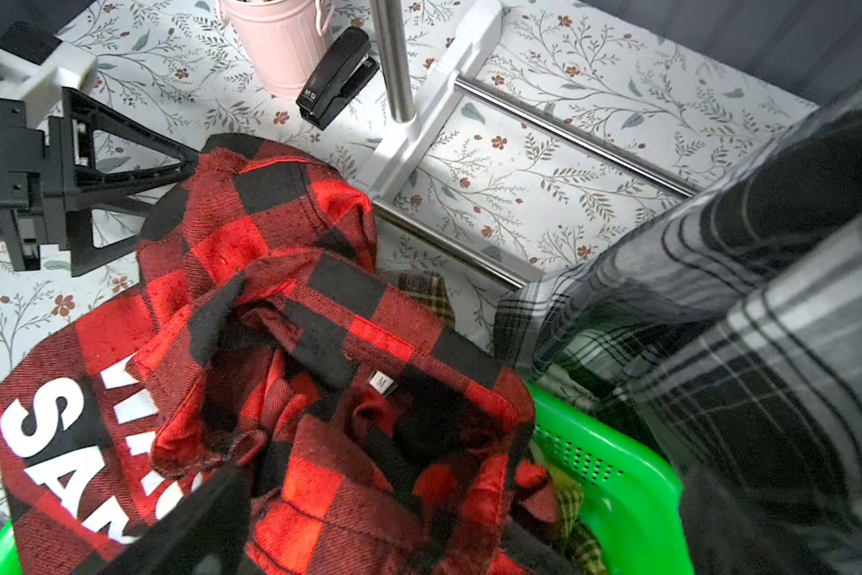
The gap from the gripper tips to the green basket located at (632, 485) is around 9.3 inches.
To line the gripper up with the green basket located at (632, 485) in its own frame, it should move 4.0 inches to the right and 6.7 inches down.
